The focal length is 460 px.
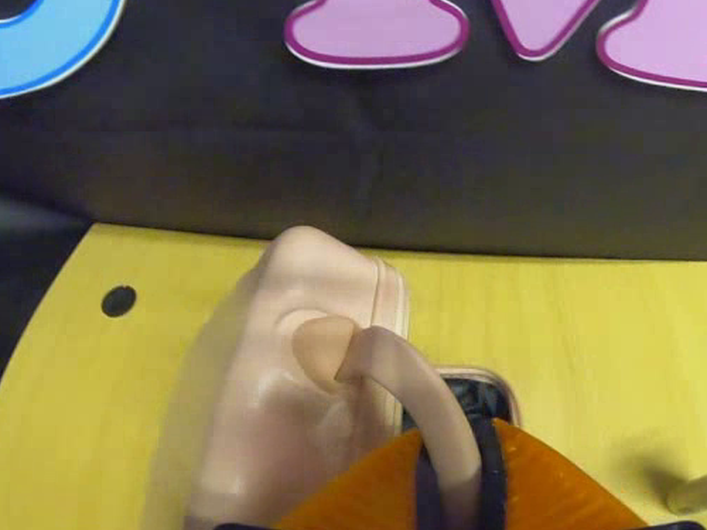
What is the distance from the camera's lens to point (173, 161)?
409 millimetres

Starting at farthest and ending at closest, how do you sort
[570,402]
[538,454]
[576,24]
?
[570,402] → [576,24] → [538,454]

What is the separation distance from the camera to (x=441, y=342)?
1.605ft

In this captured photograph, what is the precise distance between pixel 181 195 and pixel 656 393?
1.906 feet

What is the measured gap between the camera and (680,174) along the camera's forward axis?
0.341 metres

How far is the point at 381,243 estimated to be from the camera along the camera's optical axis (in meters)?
0.533

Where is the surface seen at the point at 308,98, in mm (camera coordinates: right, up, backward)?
(-38, 138, -314)

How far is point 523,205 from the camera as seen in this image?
41.4cm

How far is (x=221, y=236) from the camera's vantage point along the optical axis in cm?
62.8

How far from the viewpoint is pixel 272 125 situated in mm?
346

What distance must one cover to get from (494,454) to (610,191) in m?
0.368

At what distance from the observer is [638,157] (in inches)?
13.01

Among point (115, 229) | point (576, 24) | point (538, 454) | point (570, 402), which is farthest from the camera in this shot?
point (115, 229)

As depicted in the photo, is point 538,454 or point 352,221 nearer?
point 538,454

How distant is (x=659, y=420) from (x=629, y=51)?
1.364ft

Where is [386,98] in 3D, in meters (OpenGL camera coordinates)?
(0.020, 0.137, -0.308)

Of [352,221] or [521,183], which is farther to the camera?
[352,221]

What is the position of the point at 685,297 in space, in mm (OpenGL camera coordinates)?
(423, -61, -472)

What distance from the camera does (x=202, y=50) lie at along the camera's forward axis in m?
0.274

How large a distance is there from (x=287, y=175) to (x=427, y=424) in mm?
342

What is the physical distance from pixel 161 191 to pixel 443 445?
17.92 inches

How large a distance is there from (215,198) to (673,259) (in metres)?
0.571

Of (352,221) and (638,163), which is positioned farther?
(352,221)
